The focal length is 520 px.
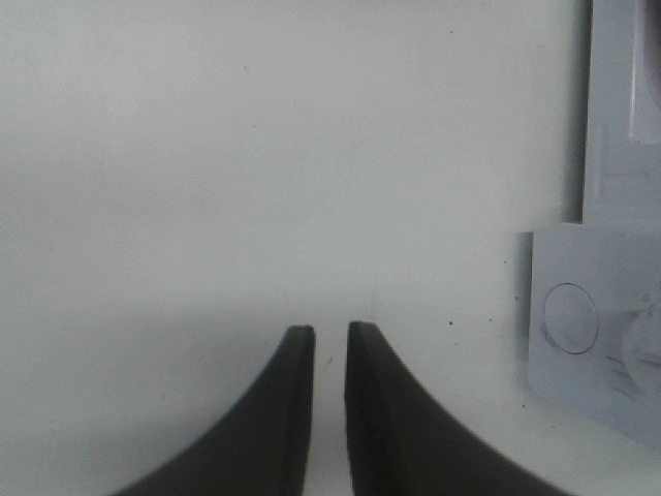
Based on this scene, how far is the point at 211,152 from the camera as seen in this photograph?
0.819ft

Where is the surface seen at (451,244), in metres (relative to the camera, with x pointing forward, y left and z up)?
(0.297, -0.070, -0.010)

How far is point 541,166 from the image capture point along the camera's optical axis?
1.029 feet

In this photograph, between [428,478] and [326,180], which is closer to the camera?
[428,478]

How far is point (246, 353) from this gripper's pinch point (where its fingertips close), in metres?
0.150

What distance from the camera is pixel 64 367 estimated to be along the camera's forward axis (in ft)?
0.765

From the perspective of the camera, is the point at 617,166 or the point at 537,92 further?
the point at 537,92

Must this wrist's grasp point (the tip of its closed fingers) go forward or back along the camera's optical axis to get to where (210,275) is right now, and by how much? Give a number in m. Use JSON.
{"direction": "forward", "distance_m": 0.132}

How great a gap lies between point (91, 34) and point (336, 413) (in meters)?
0.221

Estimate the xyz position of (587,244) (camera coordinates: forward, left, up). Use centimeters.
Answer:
(25.5, -12.6, -0.8)

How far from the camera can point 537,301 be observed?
0.939 feet

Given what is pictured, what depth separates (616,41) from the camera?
0.896ft

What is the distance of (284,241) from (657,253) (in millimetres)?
167

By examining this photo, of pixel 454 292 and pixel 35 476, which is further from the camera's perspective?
pixel 454 292

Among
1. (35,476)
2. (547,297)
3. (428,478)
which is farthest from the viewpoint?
(547,297)

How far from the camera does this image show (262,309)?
0.859 ft

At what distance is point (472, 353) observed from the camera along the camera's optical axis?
305 millimetres

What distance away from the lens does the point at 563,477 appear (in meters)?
0.333

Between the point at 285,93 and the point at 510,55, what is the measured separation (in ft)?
0.454

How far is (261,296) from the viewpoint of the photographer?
26.1 centimetres

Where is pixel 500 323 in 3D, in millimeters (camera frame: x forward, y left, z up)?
(311, -102, -58)

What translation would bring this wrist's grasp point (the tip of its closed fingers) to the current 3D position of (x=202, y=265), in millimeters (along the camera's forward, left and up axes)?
(130, 62, 13)

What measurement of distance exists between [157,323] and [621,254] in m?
0.216

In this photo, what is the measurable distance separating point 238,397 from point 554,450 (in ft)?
0.682

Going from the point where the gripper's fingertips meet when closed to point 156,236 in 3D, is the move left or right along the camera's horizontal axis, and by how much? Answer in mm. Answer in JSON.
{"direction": "left", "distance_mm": 82}

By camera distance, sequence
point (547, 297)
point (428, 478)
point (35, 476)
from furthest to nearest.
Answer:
point (547, 297) > point (35, 476) > point (428, 478)

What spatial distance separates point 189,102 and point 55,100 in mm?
57
